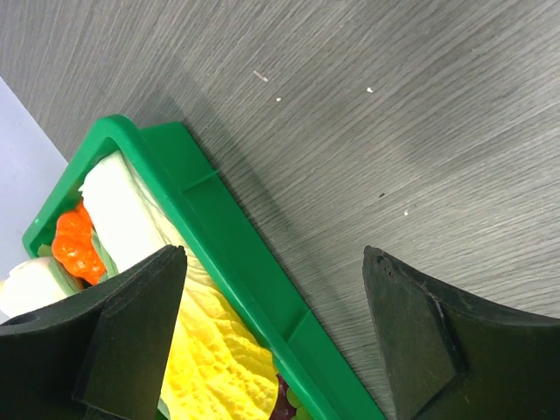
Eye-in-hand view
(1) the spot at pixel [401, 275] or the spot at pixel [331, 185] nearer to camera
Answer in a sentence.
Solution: The spot at pixel [401, 275] is closer.
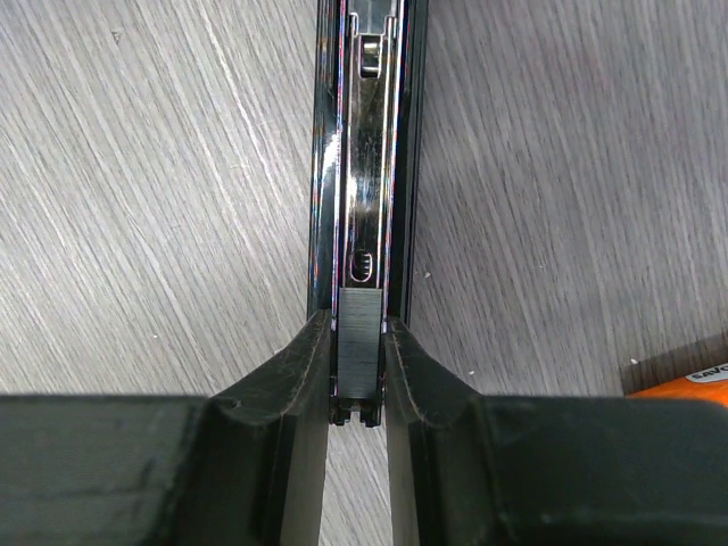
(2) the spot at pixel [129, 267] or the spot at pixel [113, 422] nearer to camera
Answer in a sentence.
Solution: The spot at pixel [113, 422] is closer.
